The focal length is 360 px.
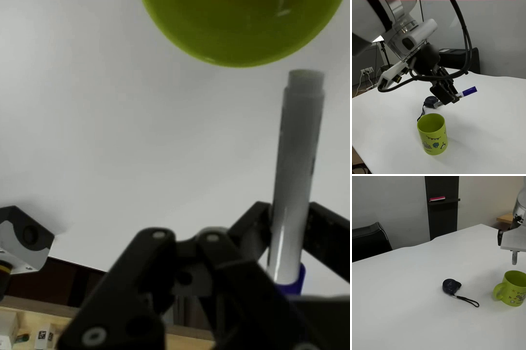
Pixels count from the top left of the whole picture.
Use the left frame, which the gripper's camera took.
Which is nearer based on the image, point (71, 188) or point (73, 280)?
point (71, 188)

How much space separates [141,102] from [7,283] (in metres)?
0.313

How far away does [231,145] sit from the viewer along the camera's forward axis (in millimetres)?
351

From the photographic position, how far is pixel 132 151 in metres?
0.376

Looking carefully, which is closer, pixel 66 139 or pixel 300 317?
pixel 300 317

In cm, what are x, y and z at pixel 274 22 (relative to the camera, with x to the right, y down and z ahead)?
(5.4, -8.3, 18.9)

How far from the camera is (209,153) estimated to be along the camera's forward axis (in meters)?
0.365

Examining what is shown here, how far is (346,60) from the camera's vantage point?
266 millimetres

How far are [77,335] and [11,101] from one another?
308 millimetres

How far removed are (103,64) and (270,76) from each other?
0.450 ft

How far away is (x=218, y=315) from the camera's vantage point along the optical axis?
0.108 m

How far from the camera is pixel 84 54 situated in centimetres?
29.7

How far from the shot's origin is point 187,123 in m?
0.336

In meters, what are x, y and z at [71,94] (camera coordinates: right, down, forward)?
(-0.089, -0.071, 0.329)

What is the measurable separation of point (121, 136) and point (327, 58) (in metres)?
0.201

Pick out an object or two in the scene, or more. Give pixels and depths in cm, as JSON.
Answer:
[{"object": "blue pen", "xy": [295, 175], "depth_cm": 13.7}]

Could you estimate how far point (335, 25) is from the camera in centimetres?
24.5

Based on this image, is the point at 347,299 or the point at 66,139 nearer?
the point at 347,299
